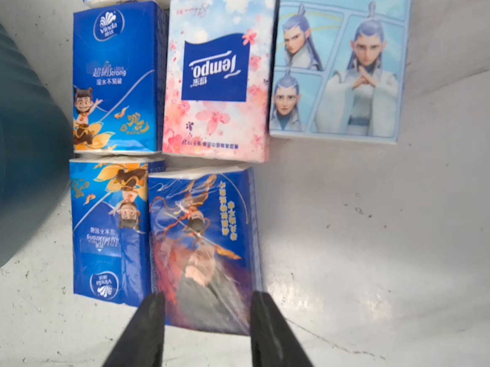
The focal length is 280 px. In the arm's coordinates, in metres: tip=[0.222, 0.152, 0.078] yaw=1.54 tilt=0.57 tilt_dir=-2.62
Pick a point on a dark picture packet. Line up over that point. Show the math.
Dark picture packet: pixel (201, 228)
Spot straight below the gripper: (233, 267)
Offset right in the image ≈ -0.015 m
Offset up in the image ≈ 0.016 m
Image right, in the arm's axes = (cos(yaw), sin(yaw)) = (cos(1.54), sin(1.54)) = (0.031, 1.000)
Image up, in the arm's axes = (-sin(yaw), cos(yaw)) = (-1.000, 0.031)
Move = offset right × image right + offset up × image up = -0.015 × (0.031, 1.000) + 0.016 × (-1.000, 0.031) = (-0.016, -0.015) m
Target = tip + move = (0.222, 0.152) + (-0.016, -0.015) = (0.206, 0.137) m
Distance to move = √((-0.016)² + (-0.015)²) = 0.022 m
Lined up already (within 0.02 m)? 0.022 ≥ 0.02, so no
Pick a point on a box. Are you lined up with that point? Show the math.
Box: pixel (7, 142)
Spot straight below the gripper: (233, 267)
Offset right in the image ≈ -0.103 m
Offset up in the image ≈ 0.054 m
Image right, in the arm's axes = (cos(yaw), sin(yaw)) = (cos(1.54), sin(1.54)) = (0.031, 1.000)
Image up, in the arm's axes = (-sin(yaw), cos(yaw)) = (-1.000, 0.031)
Move = offset right × image right + offset up × image up = -0.103 × (0.031, 1.000) + 0.054 × (-1.000, 0.031) = (-0.057, -0.101) m
Target = tip + move = (0.222, 0.152) + (-0.057, -0.101) = (0.165, 0.051) m
Distance to move = √((-0.057)² + (-0.101)²) = 0.116 m
Lined up (within 0.02 m)? 0.116 ≥ 0.02, so no
